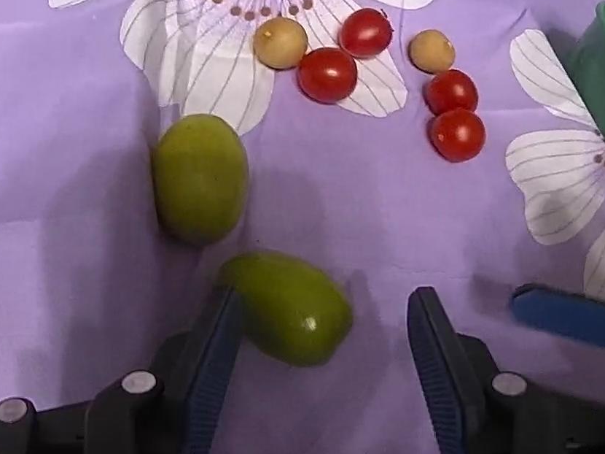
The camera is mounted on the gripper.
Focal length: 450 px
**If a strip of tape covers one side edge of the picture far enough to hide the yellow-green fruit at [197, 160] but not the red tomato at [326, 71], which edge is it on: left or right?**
Left

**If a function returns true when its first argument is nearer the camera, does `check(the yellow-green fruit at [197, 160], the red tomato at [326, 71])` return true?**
Yes

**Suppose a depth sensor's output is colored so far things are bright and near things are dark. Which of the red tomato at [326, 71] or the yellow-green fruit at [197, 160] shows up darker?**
The yellow-green fruit

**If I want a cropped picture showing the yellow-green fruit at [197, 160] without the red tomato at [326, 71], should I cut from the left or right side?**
Right

